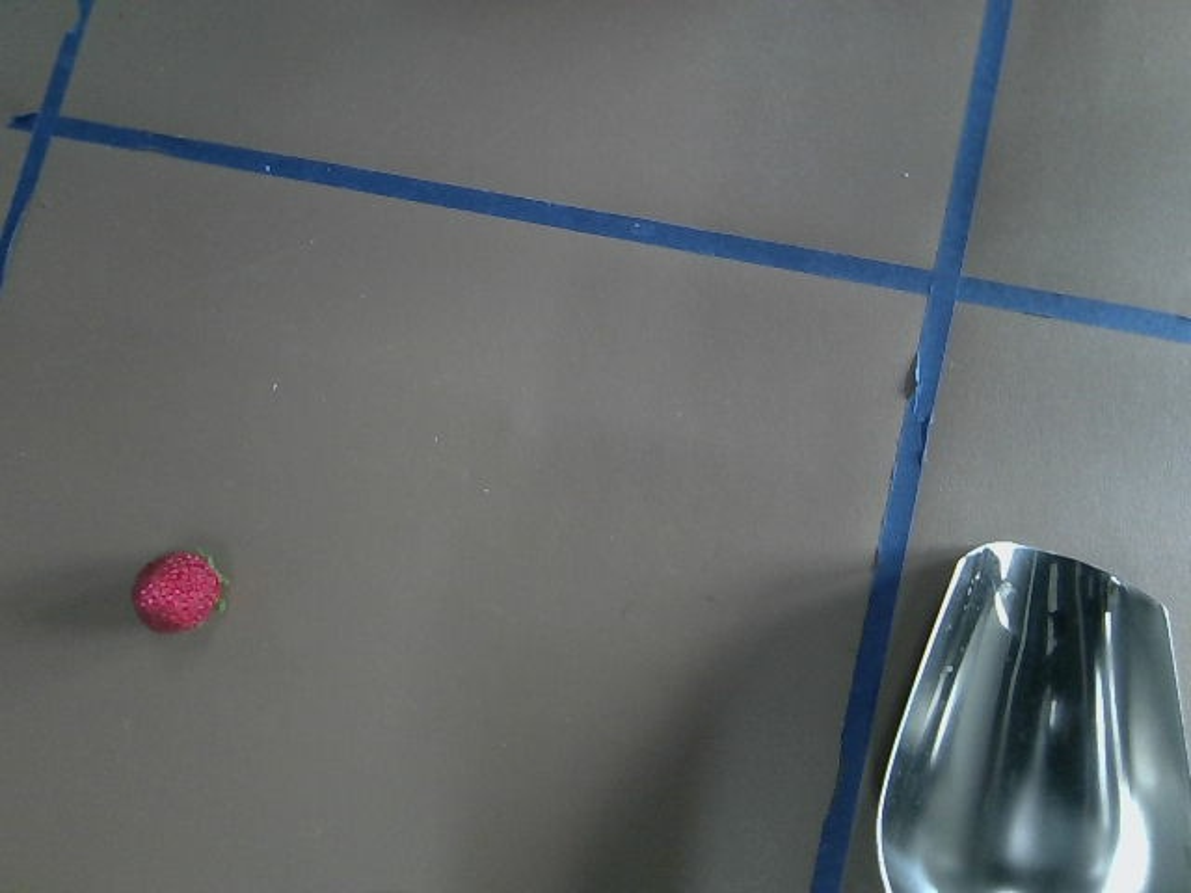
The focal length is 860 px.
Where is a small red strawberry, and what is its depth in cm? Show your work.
Position in the image: (179, 585)
Edge pixels: (156, 561), (199, 623)
Size in pixels = √((199 - 156)² + (623 - 561)²) = 75 px
Real size ≈ 3.0 cm
Depth = focal length · real size / size in pixels = 860 · 3.0 / 75 = 34.4 cm
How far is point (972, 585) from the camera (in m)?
0.304
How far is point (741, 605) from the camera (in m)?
0.325
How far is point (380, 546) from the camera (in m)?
0.346
